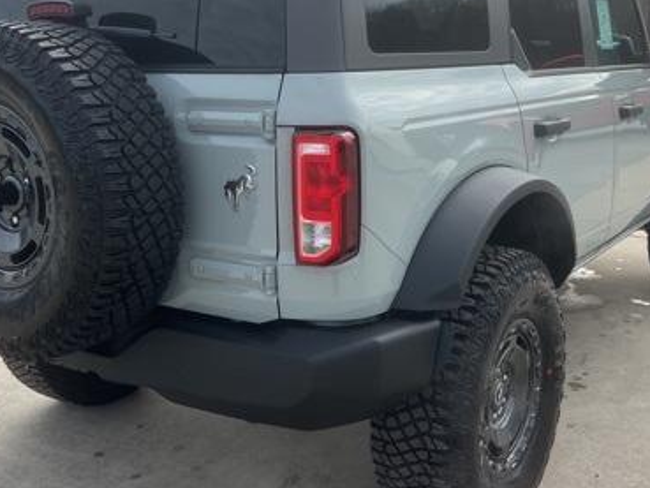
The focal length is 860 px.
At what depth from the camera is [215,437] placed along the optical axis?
3.46 metres

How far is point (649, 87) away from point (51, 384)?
120 inches

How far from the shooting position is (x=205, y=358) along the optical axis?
230 cm

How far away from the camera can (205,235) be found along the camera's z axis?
7.63 feet

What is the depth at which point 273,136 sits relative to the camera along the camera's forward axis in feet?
7.04

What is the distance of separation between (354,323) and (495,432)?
76cm

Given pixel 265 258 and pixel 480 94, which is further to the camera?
pixel 480 94

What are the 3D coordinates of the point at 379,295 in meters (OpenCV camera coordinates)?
(0.14, 0.13, 2.28)

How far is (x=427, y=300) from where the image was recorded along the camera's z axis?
2.33 m

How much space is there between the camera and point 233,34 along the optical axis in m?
2.30

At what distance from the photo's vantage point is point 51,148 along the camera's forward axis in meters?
2.11

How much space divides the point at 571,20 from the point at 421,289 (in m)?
1.76

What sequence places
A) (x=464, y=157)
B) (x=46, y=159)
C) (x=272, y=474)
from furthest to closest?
(x=272, y=474)
(x=464, y=157)
(x=46, y=159)

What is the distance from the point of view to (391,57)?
2357mm

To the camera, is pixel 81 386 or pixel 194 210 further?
pixel 81 386

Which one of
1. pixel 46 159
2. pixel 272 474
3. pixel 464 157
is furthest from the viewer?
pixel 272 474

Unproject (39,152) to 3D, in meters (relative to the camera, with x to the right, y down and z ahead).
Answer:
(-0.74, -0.24, 2.21)

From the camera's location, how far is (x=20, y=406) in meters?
3.74

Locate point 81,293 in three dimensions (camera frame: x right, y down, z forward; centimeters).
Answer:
(-61, 12, 215)

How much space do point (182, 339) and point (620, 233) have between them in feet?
8.18

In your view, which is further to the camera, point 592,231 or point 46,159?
point 592,231

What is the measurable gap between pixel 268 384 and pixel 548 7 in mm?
2007

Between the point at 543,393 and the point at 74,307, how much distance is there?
157cm
